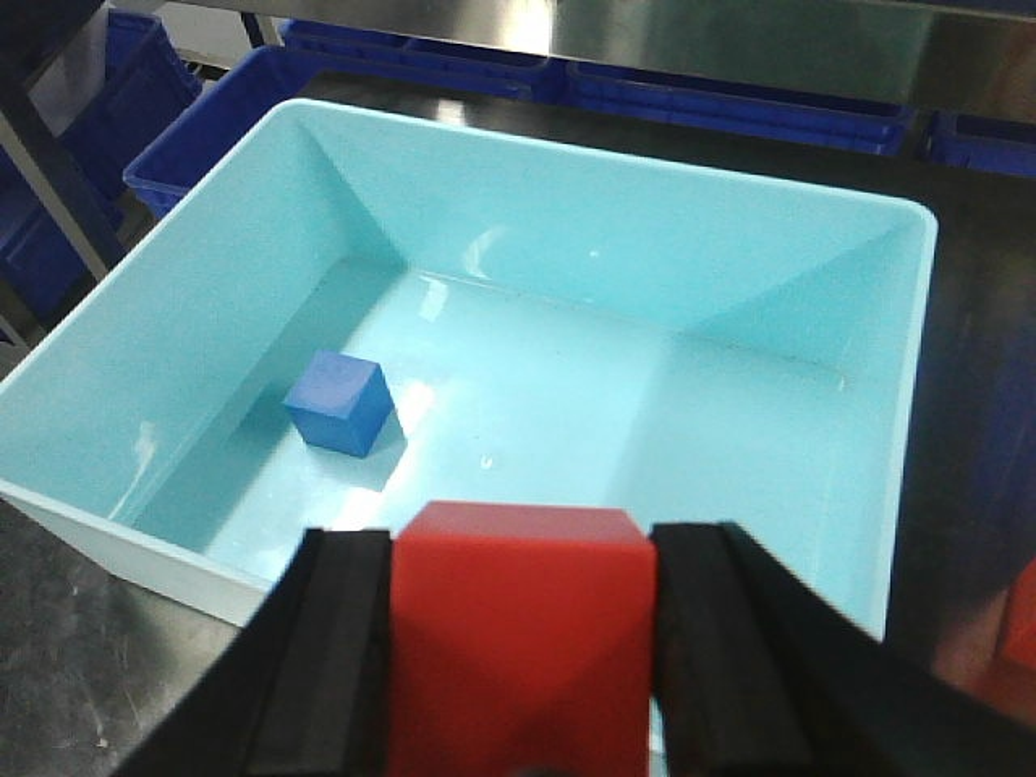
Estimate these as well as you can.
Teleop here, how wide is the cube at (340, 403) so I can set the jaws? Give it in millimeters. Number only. 45
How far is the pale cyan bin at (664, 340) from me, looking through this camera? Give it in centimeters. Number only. 42.4
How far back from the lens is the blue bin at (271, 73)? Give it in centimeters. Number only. 110.0
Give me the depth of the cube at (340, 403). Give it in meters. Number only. 0.367
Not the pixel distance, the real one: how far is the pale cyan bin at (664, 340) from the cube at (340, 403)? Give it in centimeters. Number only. 17.1
